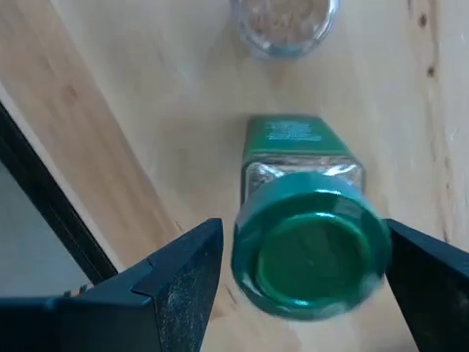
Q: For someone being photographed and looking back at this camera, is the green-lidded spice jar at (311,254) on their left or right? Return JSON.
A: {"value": "left"}
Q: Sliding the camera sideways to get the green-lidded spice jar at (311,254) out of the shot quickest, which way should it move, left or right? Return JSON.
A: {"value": "left"}
